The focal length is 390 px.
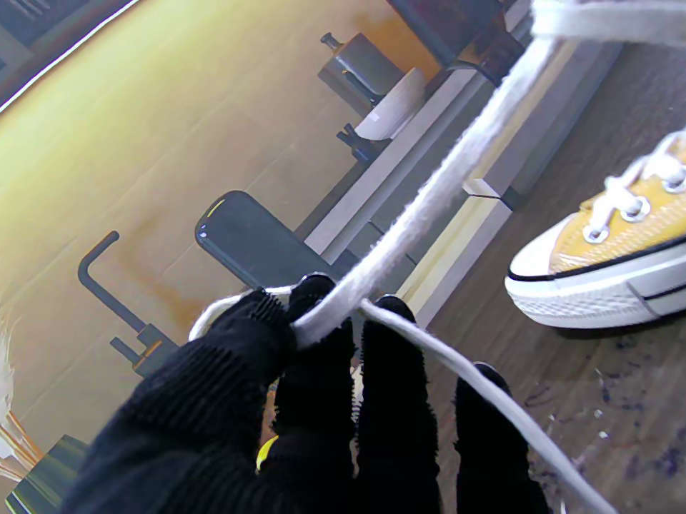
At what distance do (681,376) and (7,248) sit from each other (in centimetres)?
54.0

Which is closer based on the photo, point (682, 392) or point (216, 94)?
point (682, 392)

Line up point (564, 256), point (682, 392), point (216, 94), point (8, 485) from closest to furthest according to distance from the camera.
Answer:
point (682, 392)
point (564, 256)
point (8, 485)
point (216, 94)

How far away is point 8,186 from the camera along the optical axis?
0.402 meters

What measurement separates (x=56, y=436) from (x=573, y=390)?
1.446 feet

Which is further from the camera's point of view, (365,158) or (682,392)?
(365,158)

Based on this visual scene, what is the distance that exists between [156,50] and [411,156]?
34.5cm

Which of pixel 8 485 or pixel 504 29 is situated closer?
pixel 8 485

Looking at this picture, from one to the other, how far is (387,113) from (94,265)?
1.331 ft

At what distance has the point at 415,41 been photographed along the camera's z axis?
22.51 inches

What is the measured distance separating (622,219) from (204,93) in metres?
0.454

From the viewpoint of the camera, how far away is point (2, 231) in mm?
391

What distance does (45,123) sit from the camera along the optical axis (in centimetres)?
42.5

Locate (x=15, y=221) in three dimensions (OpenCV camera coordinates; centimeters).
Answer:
(-35.7, -3.9, 39.6)

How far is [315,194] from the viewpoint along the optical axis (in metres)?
0.482

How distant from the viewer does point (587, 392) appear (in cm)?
16.8

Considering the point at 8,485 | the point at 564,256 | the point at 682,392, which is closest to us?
the point at 682,392

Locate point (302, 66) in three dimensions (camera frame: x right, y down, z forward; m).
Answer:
(-0.054, -0.245, 0.514)

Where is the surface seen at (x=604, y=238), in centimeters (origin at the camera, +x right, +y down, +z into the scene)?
(11.5, -0.8, 18.3)

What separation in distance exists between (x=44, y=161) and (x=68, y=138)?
0.037 meters

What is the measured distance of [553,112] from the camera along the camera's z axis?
57.5cm

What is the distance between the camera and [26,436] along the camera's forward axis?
0.348 metres

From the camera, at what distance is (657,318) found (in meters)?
0.172
